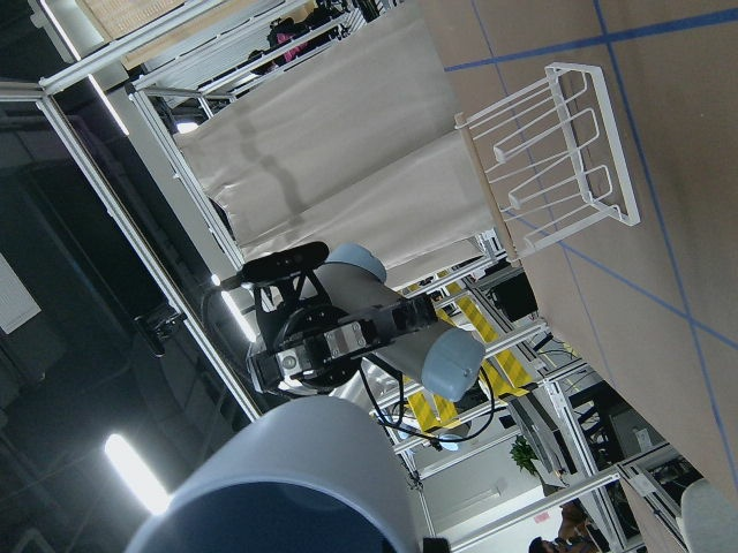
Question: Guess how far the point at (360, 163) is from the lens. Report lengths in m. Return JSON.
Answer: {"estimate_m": 2.01}

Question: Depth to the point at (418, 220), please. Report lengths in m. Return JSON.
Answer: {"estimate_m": 2.07}

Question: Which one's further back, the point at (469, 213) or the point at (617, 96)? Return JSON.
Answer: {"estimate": "point at (469, 213)"}

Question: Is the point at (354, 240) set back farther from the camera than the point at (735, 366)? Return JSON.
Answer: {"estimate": true}

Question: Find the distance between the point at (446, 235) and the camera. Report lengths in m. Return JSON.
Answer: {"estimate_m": 2.10}

